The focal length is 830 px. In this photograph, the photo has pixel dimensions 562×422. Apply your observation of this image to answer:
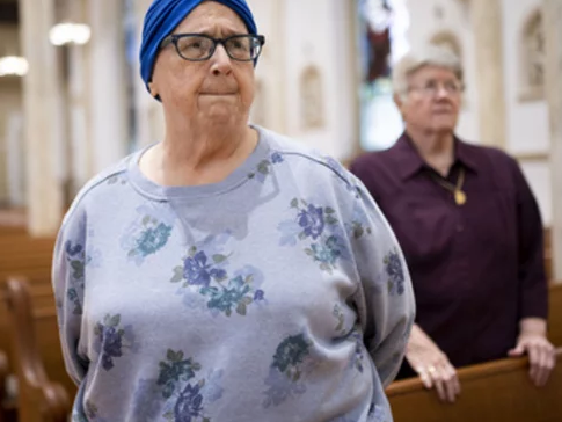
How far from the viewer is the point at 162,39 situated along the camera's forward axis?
132cm

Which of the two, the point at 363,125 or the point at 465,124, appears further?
the point at 363,125

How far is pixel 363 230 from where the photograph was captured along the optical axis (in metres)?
1.35

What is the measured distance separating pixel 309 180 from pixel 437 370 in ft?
2.57

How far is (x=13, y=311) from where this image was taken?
3.34 m

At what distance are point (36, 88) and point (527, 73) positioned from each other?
5.46m

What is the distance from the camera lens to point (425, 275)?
2.14 metres

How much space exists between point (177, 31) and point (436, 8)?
907 cm

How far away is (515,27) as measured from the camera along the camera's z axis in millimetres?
9045

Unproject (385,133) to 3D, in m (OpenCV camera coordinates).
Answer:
(1.44, -1.07, 11.69)

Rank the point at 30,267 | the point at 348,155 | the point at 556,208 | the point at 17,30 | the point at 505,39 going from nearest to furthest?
the point at 556,208
the point at 30,267
the point at 505,39
the point at 348,155
the point at 17,30

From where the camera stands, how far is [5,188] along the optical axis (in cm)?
2240

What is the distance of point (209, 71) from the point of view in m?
1.29

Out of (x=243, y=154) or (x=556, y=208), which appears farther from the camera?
(x=556, y=208)

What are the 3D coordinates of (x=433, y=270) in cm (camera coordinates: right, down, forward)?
(38, 15, 213)

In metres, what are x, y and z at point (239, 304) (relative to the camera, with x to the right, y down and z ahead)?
(-0.06, 0.14, 1.23)

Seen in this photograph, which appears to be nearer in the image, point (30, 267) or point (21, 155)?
point (30, 267)

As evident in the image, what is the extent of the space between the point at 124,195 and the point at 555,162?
247cm

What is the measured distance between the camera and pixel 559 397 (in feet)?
7.01

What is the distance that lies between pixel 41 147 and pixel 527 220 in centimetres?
830

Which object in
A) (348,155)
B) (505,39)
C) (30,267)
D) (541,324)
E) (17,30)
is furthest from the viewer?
(17,30)

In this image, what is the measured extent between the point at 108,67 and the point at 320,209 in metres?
17.7

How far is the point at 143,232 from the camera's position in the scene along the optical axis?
1.30 m
